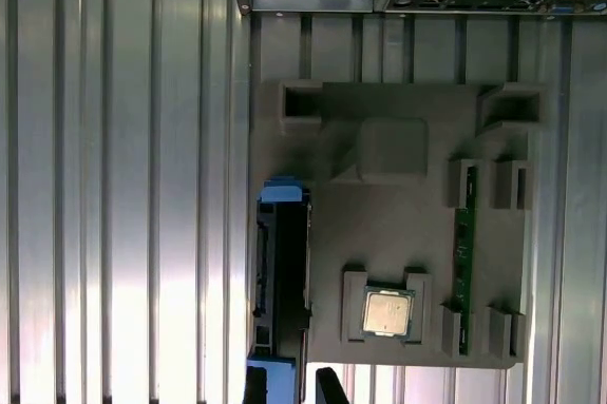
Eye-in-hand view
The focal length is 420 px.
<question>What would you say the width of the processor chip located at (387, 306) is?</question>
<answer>about 34 millimeters</answer>
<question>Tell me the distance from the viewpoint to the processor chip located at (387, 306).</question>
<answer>about 311 millimeters</answer>
